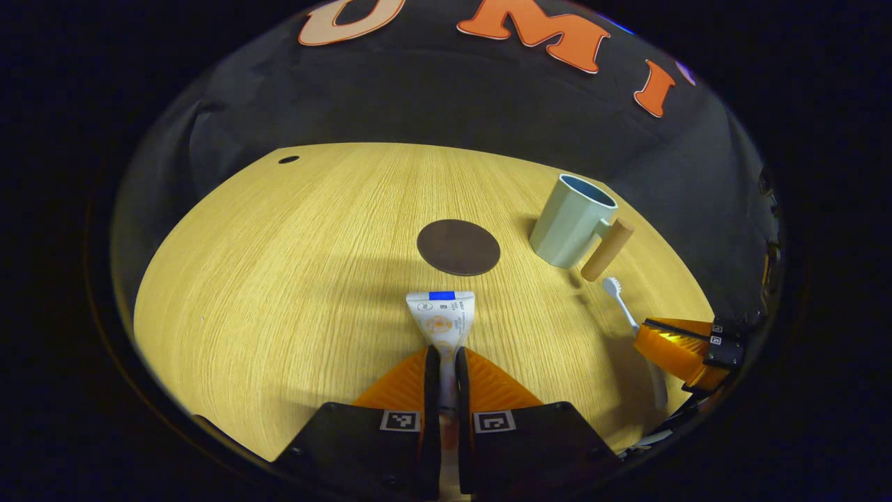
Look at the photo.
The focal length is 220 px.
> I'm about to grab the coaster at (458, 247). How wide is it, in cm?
about 8.9 centimeters
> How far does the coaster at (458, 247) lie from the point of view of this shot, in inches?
about 9.1 inches
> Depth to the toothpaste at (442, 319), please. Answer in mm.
about 133 millimeters
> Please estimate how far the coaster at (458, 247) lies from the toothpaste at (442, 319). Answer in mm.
about 115 millimeters
